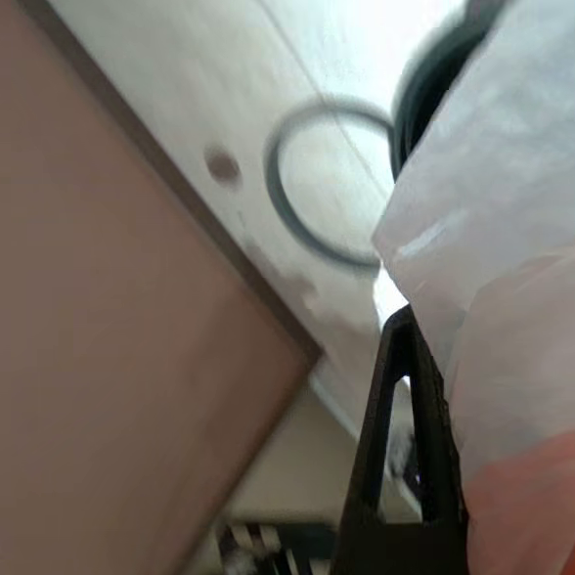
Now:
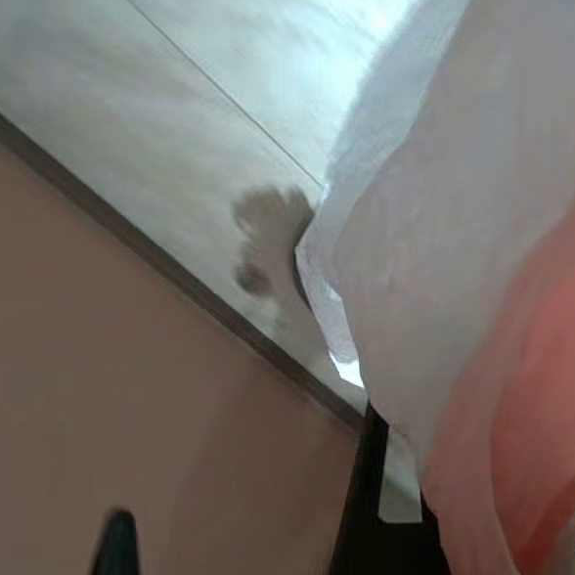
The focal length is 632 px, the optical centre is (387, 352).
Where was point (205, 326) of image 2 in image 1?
[165, 202]
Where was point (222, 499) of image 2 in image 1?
[150, 377]
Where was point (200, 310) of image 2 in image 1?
[163, 185]
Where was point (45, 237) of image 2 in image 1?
[12, 66]
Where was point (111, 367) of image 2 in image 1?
[60, 220]
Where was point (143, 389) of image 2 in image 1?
[89, 251]
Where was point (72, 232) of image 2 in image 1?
[43, 69]
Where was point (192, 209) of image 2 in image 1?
[175, 77]
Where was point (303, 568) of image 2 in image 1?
[217, 461]
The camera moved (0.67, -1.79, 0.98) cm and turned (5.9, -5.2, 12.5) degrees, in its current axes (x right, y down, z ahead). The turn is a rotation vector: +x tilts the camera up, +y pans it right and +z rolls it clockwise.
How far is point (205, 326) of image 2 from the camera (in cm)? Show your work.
Same point in image 1: (165, 202)
Lens distortion: small
Corrected for the turn = (165, 202) rotated by (-5.9, 5.2, -12.5) degrees = (211, 315)
Parallax in y = 315 − 326 = -11 px
Pixels from centre = 315 − 352 = -37 px
Depth = (focal length × move down − pixels from centre × move ahead) / parallax = (632 × (-1.79) − (-37) × 0.98) / (-11) = (-1131.28 − (-36.26)) / (-11) = -1095.02 / (-11) = 99.5 cm
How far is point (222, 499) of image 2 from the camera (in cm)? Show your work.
Same point in image 1: (150, 377)
Lens distortion: small
Corrected for the turn = (150, 377) rotated by (-5.9, 5.2, -12.5) degrees = (228, 485)
Parallax in y = 485 − 499 = -14 px
Pixels from centre = 485 − 352 = 133 px
Depth = (focal length × move down − pixels from centre × move ahead) / parallax = (632 × (-1.79) − 133 × 0.98) / (-14) = (-1131.28 − 130.34) / (-14) = -1261.62 / (-14) = 90.1 cm
